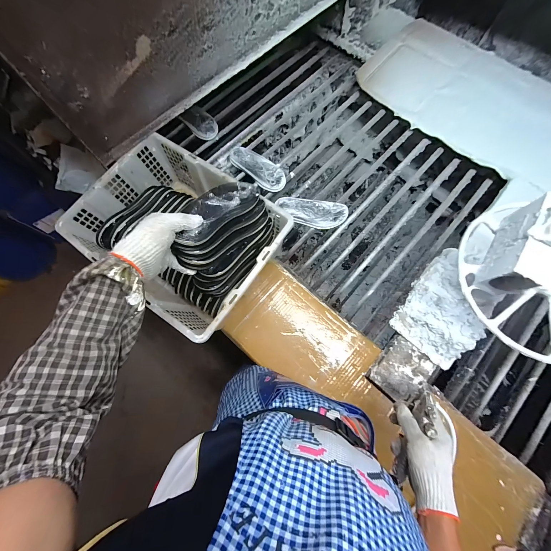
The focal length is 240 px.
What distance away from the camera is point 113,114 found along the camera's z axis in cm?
57.0

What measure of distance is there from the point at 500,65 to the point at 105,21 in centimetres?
125.4

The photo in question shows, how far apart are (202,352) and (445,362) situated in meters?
1.155

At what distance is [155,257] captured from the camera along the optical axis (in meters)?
0.346

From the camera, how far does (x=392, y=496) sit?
27.5cm

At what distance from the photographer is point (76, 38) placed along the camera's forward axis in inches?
17.72

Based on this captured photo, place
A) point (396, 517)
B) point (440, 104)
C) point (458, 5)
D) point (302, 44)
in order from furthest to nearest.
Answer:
1. point (458, 5)
2. point (302, 44)
3. point (440, 104)
4. point (396, 517)

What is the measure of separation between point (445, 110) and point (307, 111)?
52.7 centimetres

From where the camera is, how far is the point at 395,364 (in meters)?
0.582

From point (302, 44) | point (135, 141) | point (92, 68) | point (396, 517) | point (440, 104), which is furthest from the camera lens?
point (302, 44)

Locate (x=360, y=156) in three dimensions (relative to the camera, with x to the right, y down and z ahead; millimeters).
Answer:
(448, -626, 1246)

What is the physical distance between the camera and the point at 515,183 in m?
0.708

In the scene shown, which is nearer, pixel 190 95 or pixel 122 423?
pixel 190 95

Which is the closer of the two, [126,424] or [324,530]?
[324,530]

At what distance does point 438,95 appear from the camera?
862 millimetres

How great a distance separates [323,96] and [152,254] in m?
1.117

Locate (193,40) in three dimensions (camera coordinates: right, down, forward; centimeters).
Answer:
(-20.6, -58.9, 59.3)

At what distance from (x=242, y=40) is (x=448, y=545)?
114.1 centimetres

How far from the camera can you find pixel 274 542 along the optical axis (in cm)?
18.1

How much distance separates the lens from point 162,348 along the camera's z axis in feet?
4.488

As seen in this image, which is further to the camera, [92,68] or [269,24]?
[269,24]

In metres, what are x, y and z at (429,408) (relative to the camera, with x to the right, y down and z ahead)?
(0.265, 0.229, 0.407)

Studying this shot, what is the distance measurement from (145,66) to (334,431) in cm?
84.4
